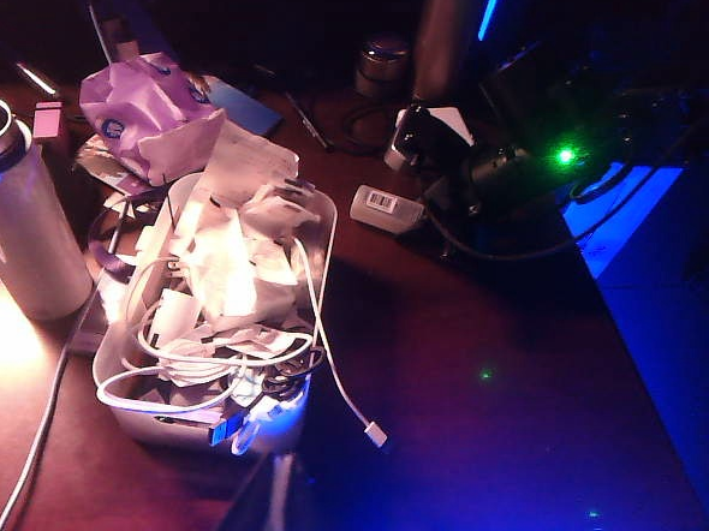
Give the along-axis distance from the fingertip plane to the box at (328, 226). Measure in mm.
Answer: Approx. 380 millimeters
